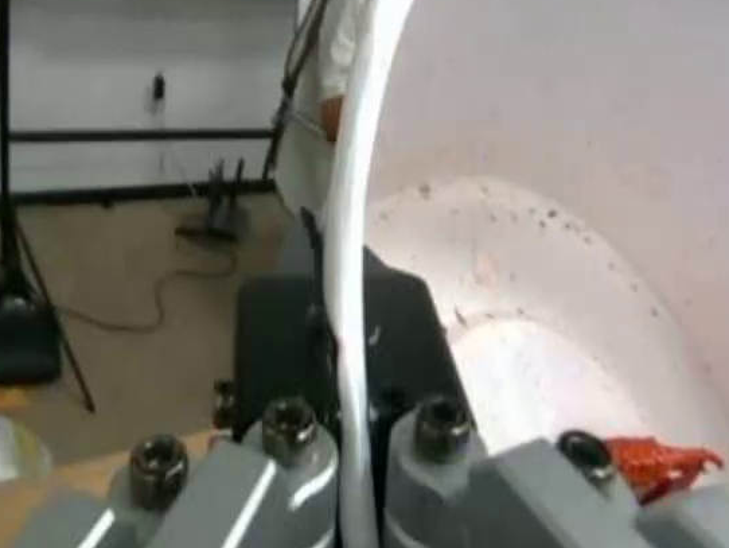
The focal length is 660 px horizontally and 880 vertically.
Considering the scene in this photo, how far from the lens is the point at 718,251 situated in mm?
257

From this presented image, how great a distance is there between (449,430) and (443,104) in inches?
5.39

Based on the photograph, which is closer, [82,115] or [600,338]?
[600,338]

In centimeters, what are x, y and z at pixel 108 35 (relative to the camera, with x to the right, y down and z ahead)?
(-107.7, -75.5, 261.9)

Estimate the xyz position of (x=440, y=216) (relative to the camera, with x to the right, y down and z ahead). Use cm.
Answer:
(2.6, -1.6, 24.0)

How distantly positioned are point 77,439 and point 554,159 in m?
1.886

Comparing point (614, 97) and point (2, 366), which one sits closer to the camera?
point (614, 97)

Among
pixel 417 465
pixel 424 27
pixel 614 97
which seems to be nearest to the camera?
pixel 417 465

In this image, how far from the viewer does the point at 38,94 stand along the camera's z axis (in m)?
2.542

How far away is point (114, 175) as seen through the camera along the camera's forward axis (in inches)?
112.27

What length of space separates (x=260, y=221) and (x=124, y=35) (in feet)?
3.091

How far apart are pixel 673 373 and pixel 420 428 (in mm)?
188

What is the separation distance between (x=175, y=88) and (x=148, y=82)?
0.129 m

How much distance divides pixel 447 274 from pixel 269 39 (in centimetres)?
299.4

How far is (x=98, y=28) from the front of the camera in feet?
8.489

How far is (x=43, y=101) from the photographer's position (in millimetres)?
2566

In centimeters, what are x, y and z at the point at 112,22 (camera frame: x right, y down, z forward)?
(-105.6, -79.5, 261.1)

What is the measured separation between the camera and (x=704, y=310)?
26.1 centimetres

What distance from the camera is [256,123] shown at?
125.72 inches

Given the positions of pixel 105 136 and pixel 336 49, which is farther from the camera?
pixel 105 136

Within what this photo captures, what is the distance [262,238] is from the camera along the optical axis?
10.130 feet

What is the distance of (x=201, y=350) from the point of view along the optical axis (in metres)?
2.345

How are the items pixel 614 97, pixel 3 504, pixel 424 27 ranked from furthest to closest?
pixel 3 504, pixel 614 97, pixel 424 27
